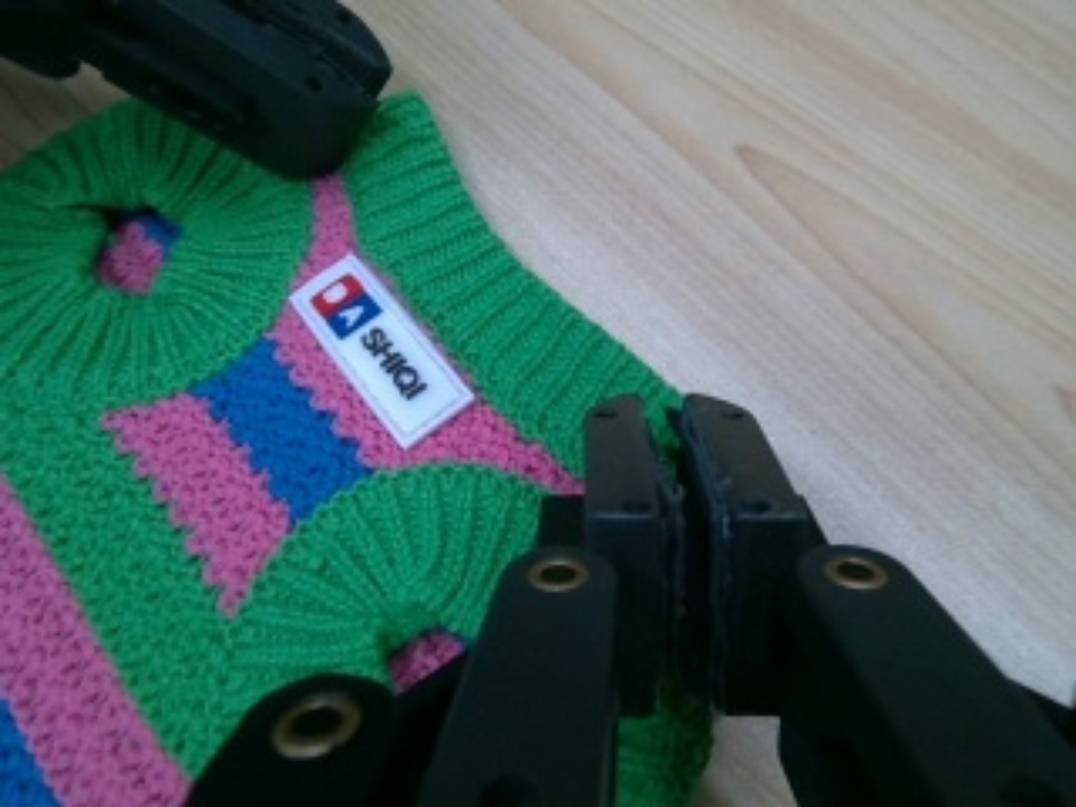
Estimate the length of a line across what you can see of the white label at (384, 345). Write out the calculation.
True size ≈ 1.2 cm
Opposite edges: (348, 374), (411, 324)
Size in the image = √((411 - 348)² + (374 - 324)²) = 80 px
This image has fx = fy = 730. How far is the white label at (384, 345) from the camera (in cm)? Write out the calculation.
Depth = focal length × true size / size in the image = 730 × 1.2 / 80 = 10.9 cm
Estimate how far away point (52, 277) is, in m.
0.133
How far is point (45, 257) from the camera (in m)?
0.135
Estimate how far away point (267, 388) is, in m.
0.105
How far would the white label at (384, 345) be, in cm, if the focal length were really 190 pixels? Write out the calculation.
Depth = focal length × true size / size in the image = 190 × 1.2 / 80 = 2.9 cm
